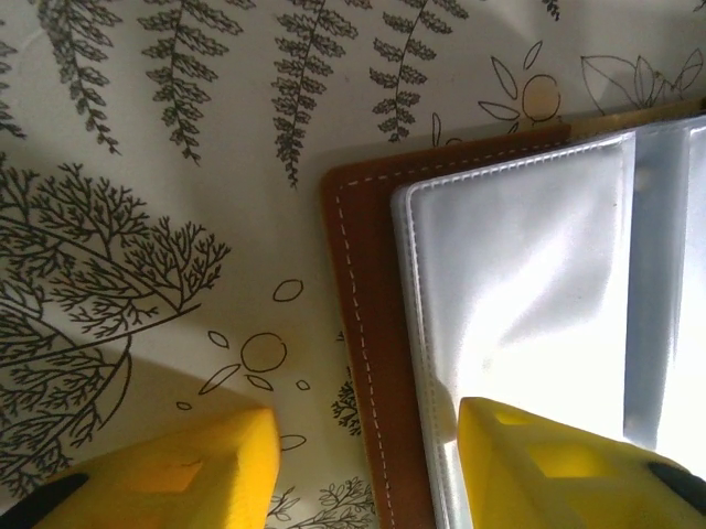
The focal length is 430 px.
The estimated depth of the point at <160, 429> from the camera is 8.4 cm.
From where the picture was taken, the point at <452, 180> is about 8.4 cm away.
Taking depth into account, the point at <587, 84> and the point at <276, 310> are 8.7 cm apart.
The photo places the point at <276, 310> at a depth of 8.7 cm.
